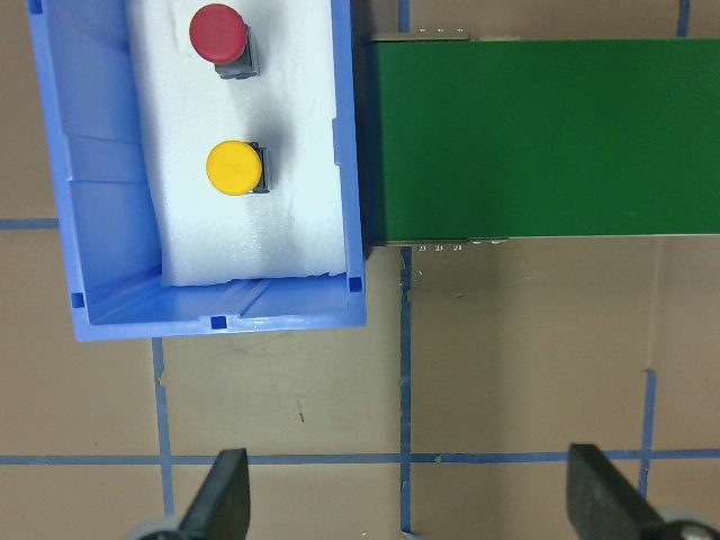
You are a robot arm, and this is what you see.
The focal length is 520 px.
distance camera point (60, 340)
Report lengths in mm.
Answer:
502 millimeters
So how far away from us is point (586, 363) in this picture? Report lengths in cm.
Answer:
50.5 centimeters
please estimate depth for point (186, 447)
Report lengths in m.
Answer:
0.521 meters
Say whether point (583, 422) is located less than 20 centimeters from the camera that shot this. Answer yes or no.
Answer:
No
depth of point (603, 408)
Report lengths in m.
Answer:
0.513 meters
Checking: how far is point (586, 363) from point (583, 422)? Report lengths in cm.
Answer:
6.0 centimeters
